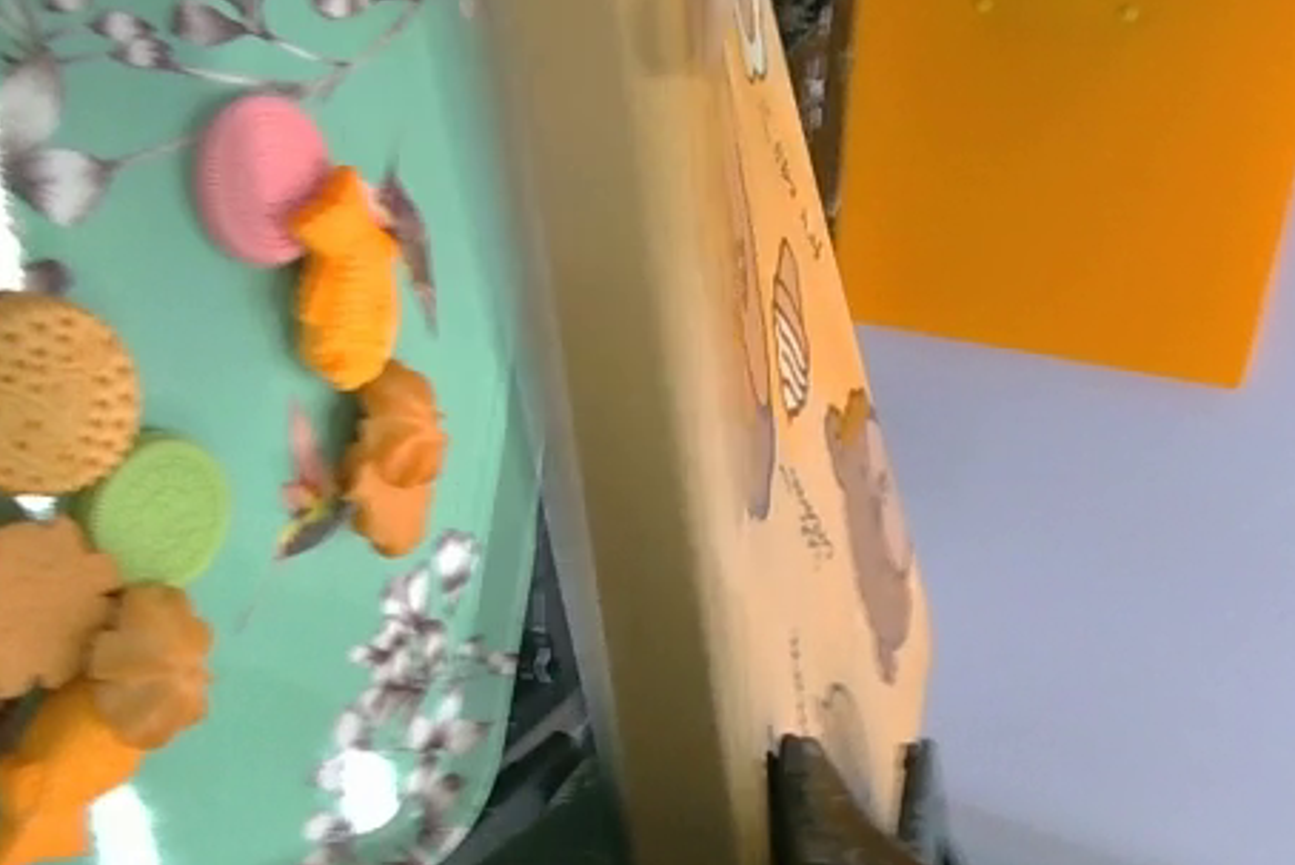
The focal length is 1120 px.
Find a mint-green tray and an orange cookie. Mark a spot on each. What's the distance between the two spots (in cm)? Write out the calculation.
Mint-green tray: pixel (115, 18), depth ≈ 26.2 cm
Orange cookie: pixel (32, 378), depth ≈ 25.4 cm
Offset in the image plane ≈ 8.8 cm
Depth offset = 26.2 − 25.4 = 0.8 cm
Total distance = √(offset in the image plane² + depth offset²) = √(8.8² + 0.8²) = 8.8 cm
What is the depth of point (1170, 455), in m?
0.753
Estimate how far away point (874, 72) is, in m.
0.714
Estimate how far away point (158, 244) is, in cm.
28.7
